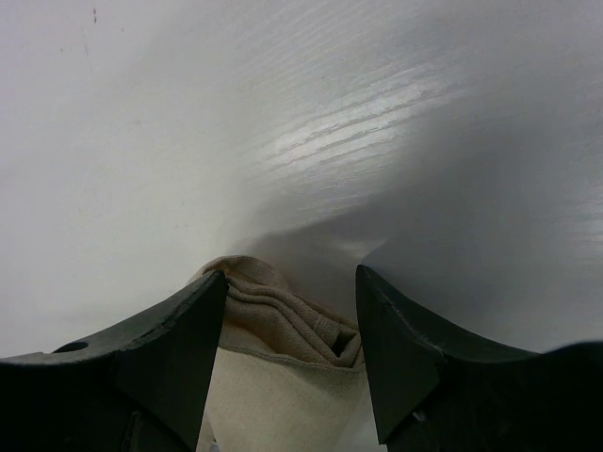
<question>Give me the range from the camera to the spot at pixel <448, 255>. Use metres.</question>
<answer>0.129</answer>
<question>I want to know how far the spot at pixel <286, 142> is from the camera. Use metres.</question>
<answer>0.145</answer>
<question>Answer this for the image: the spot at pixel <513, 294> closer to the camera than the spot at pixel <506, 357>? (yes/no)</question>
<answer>No</answer>
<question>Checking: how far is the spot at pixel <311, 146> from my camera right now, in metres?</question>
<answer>0.140</answer>
